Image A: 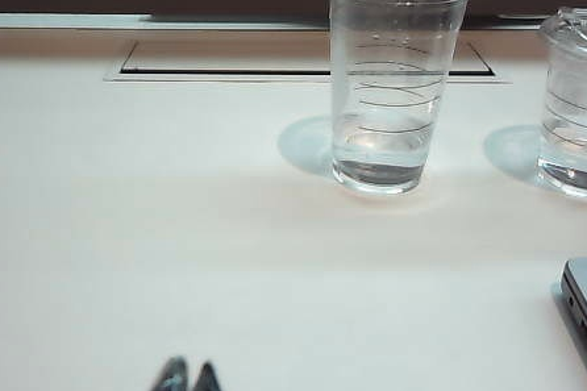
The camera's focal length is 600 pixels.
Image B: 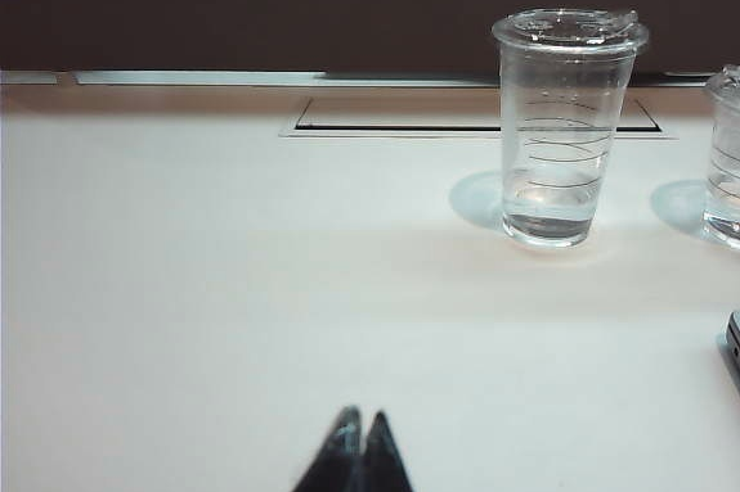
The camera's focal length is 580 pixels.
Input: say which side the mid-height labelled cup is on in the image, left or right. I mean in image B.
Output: right
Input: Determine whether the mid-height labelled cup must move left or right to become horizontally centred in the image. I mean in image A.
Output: left
